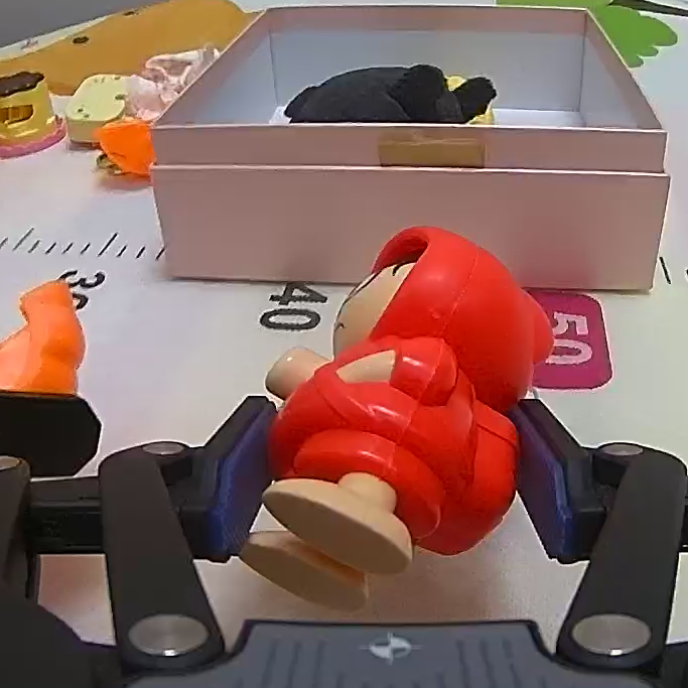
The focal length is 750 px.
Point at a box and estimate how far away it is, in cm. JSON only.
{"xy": [560, 185], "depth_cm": 25.9}
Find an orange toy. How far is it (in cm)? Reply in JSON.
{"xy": [39, 358], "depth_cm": 15.4}
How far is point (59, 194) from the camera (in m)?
0.377
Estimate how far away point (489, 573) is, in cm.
17.9
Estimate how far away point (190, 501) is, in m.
0.091
